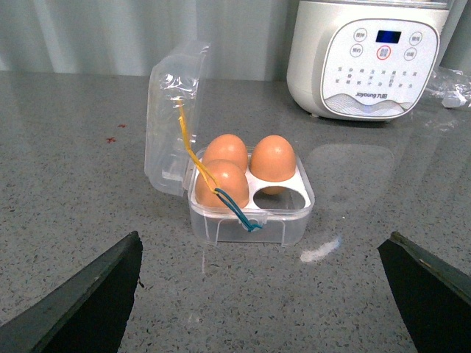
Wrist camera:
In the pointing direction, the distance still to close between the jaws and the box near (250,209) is 0.103 meters.
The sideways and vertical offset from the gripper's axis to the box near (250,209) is 0.003 meters right and 0.060 meters down.
